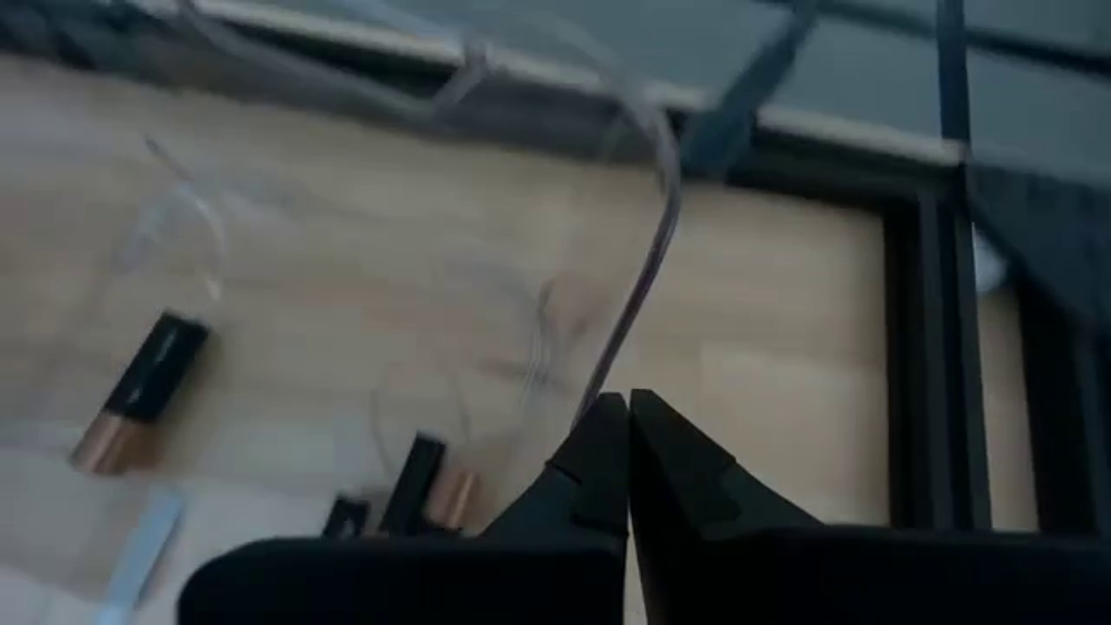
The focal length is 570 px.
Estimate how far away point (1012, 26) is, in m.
0.25
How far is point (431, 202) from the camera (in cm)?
20.0
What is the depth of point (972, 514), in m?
0.17
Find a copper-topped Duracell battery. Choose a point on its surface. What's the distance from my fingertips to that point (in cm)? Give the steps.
Where the fingertips would meet: at (614, 412), depth ≈ 10.9 cm
Copper-topped Duracell battery: at (117, 433), depth ≈ 16.6 cm
Forward = object depth - fingertip depth = 16.6 - 10.9 = 5.7 cm
Right of the fingertips ≈ -14.2 cm
Down from the fingertips ≈ 1.6 cm
Distance = √(forward² + right² + down²) = √(5.7² + (-14.2)² + 1.6²) = 15.4 cm
